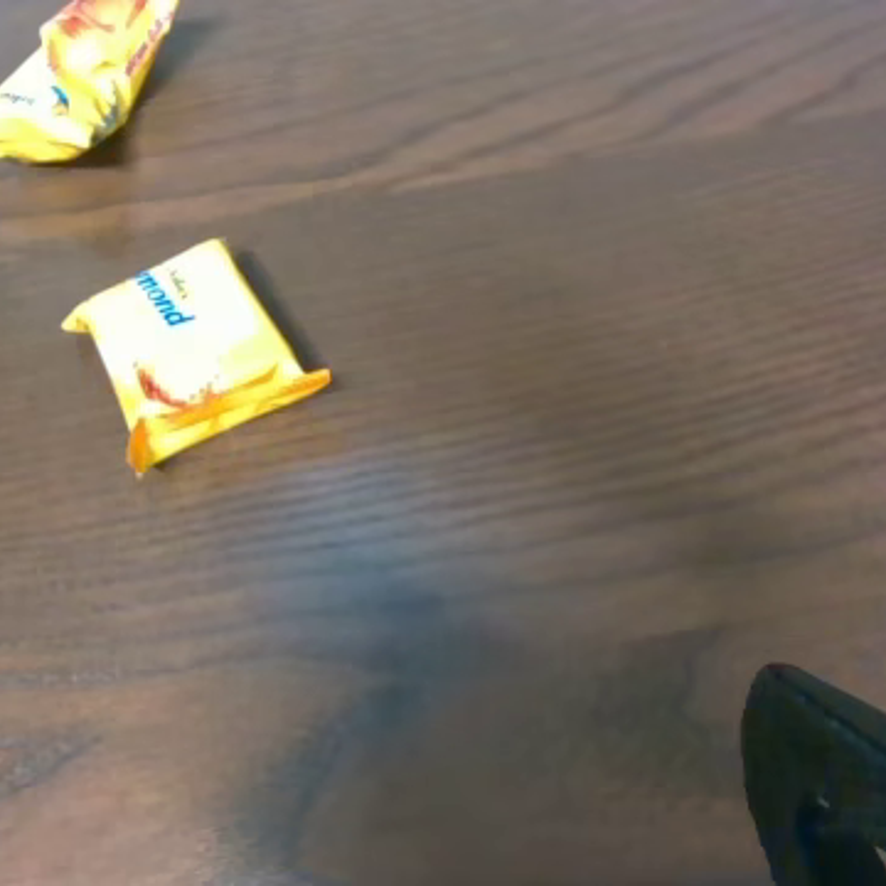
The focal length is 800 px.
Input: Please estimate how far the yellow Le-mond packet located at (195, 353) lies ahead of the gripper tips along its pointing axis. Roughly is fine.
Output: about 6 in
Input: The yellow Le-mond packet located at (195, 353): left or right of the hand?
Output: left
